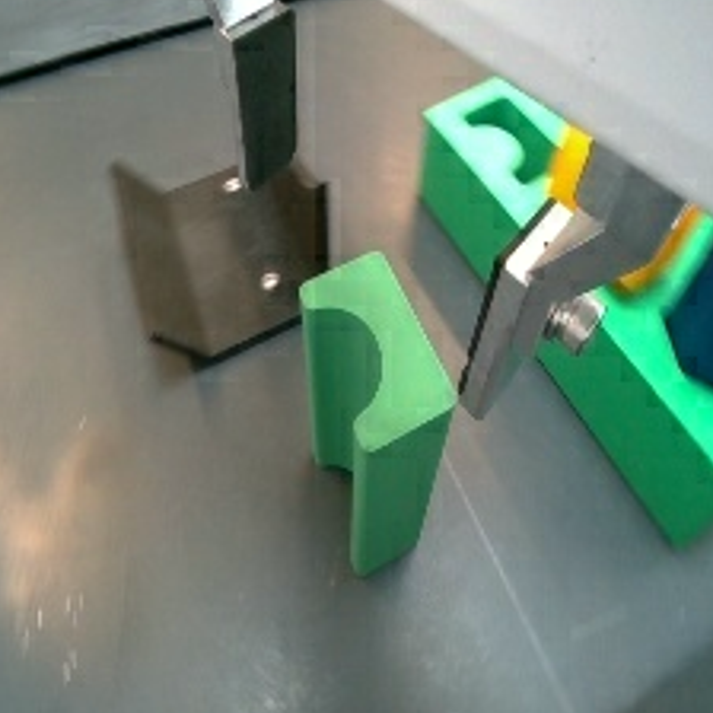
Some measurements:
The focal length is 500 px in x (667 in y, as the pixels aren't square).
The distance from the camera to the surface at [103, 46] is 43.4 cm.
The distance from the camera to the surface at [571, 622] is 23.5 cm.
The camera is separated from the surface at [647, 132] by 6.4 cm.
The real-world distance between the surface at [237, 275] and the surface at [647, 132] is approximately 27.7 cm.
Along the camera's viewing axis, the surface at [237, 275] is 31.6 cm out.
From where the picture was taken, the surface at [7, 4] is about 40.8 cm away.
Relative to the camera, the surface at [660, 494] sits at a depth of 24.9 cm.
